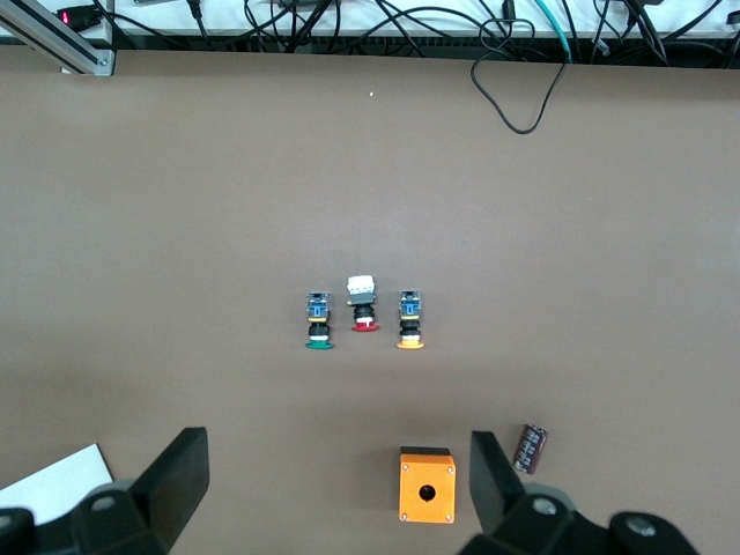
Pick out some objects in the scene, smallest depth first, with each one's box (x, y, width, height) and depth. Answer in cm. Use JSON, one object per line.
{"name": "white card", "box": [0, 444, 112, 81], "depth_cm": 56.2}
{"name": "orange box", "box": [399, 447, 58, 77], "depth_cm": 58.7}
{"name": "black battery", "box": [513, 424, 35, 50], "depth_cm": 62.0}

